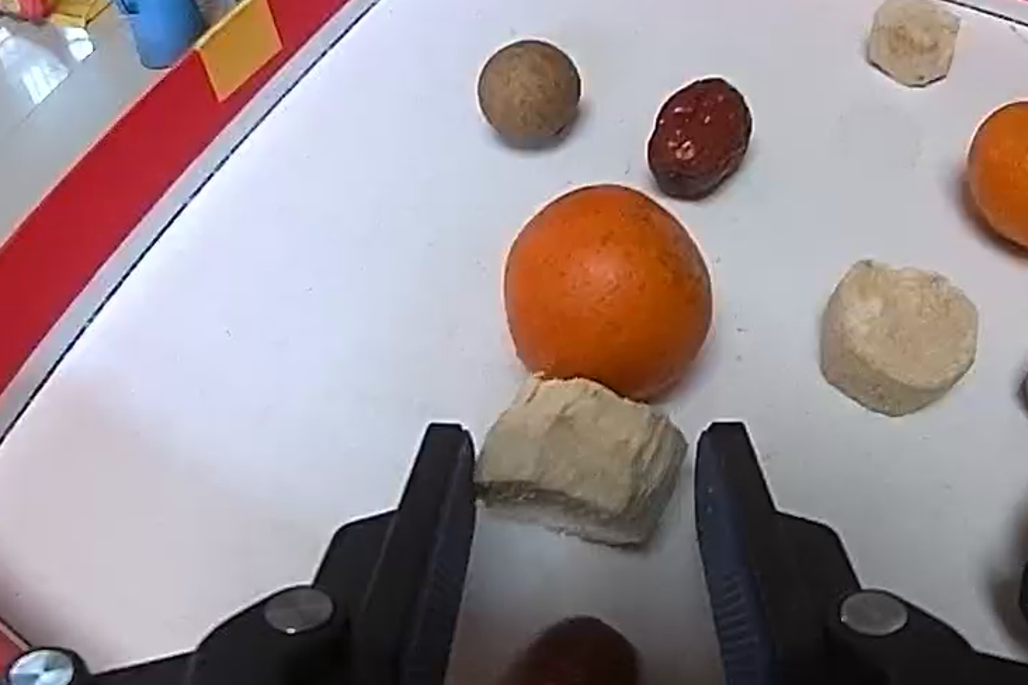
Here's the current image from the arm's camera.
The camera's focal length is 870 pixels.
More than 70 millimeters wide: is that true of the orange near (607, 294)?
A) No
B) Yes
A
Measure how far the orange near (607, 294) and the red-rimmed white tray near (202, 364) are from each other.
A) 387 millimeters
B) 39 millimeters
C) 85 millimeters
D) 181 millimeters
C
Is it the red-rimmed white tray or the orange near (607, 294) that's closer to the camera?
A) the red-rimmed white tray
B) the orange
B
